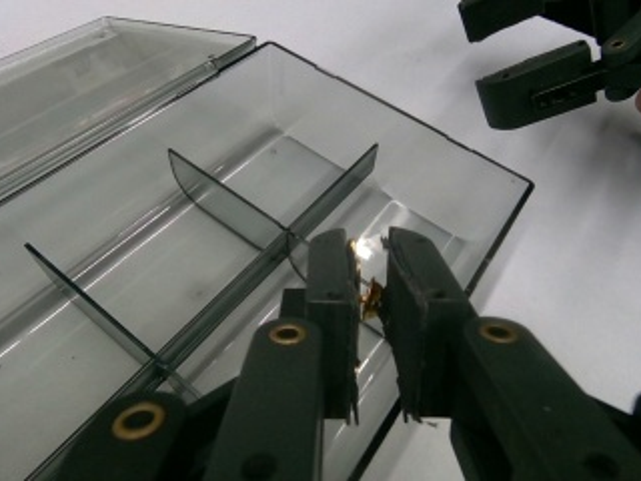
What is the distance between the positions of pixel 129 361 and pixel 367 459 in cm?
8.9

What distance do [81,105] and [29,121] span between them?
0.079ft

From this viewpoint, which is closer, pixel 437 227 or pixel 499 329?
pixel 499 329

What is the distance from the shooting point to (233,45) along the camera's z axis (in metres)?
0.26

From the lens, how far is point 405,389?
83 millimetres

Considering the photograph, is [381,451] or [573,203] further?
[573,203]

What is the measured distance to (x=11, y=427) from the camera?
0.13 metres

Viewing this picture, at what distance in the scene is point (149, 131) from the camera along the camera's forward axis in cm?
20.5

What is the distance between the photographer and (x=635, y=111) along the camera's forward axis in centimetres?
26.2

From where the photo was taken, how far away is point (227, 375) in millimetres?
145

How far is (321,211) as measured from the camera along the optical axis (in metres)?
0.17

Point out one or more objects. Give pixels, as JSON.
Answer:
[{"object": "clear compartment box", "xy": [199, 201]}]

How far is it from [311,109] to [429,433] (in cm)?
13.9

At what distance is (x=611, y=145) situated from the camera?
9.49 inches

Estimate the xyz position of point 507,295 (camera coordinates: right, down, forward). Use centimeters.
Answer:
(7.7, 2.3, 17.7)

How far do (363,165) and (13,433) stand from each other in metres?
0.15

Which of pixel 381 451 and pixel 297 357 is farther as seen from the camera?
pixel 381 451

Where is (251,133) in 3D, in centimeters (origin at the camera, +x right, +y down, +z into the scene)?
(-3.4, -5.3, 21.4)
